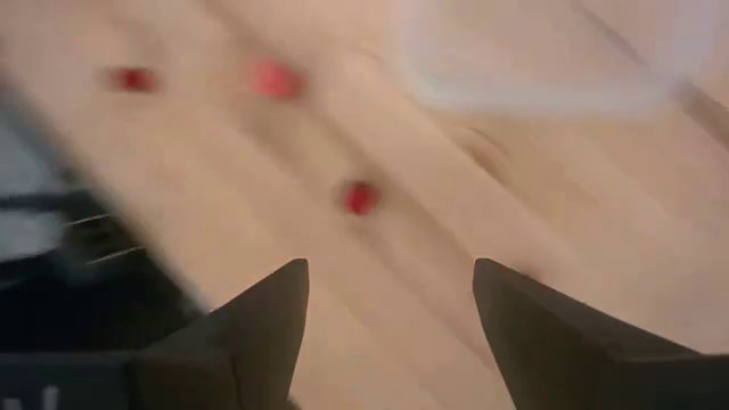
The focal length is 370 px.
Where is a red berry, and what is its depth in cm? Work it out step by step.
Position in the image: (362, 194)
Opposite edges: (362, 181), (362, 215)
Size in pixels = 215 - 181 = 34 px
True size ≈ 2.2 cm
Depth = focal length · true size / size in pixels = 370 · 2.2 / 34 = 23.9 cm
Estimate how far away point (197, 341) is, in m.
0.060
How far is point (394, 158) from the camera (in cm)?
23.3
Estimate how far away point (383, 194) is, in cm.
24.1
